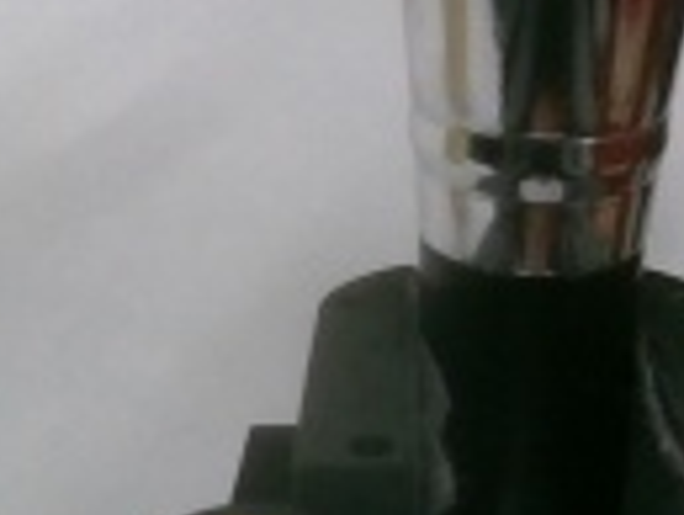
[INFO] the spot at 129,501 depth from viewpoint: 22.2 cm.
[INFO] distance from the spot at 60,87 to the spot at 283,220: 8.5 cm.
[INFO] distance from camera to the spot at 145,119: 33.2 cm.
